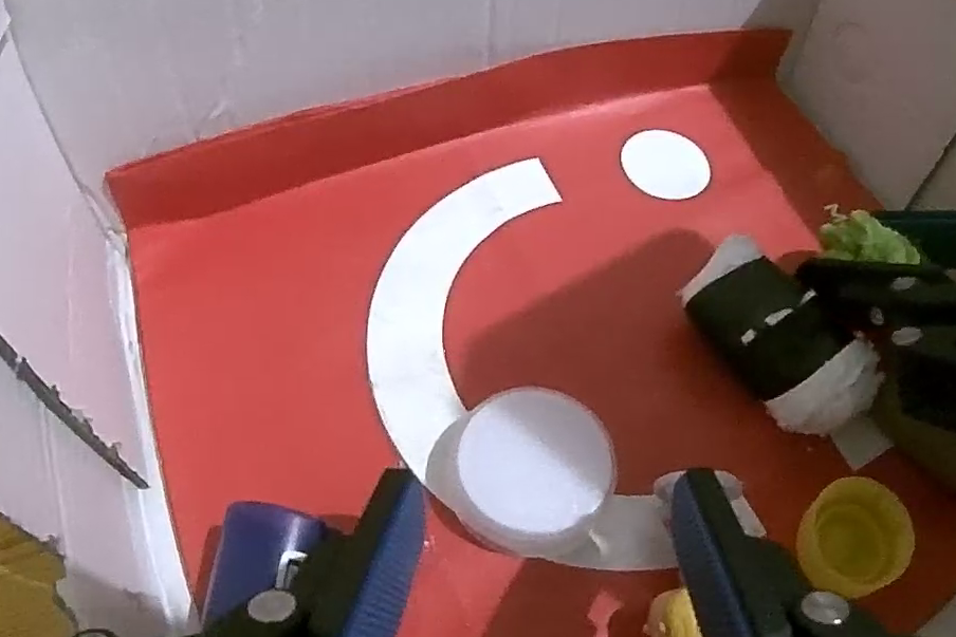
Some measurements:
Which way could the yellow cap at pixel (853, 530) slide in the image and risk hitting the round white-lidded jar, left or right? -> left
If a scanner swept across the photo starting from its left edge, which would it reach first, the round white-lidded jar or the yellow cap at pixel (853, 530)? -> the round white-lidded jar
